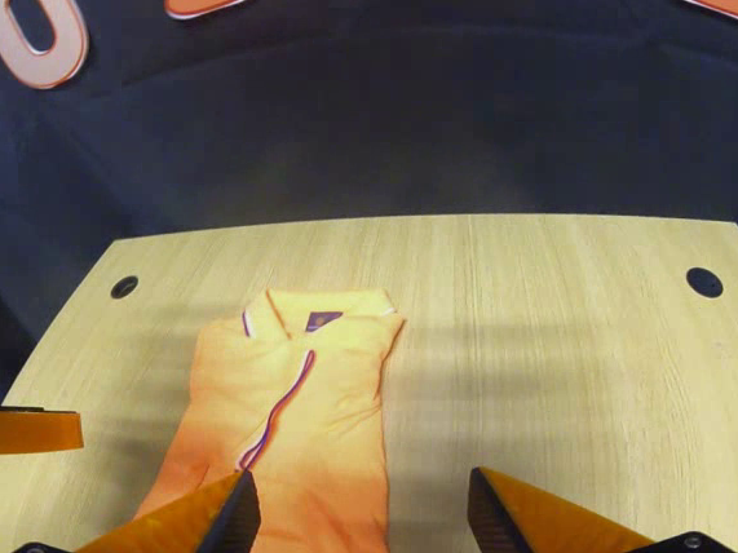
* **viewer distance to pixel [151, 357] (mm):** 467
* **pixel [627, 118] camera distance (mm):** 380
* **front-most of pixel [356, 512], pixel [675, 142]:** pixel [356, 512]
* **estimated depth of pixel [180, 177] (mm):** 595
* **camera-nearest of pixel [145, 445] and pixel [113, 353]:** pixel [145, 445]
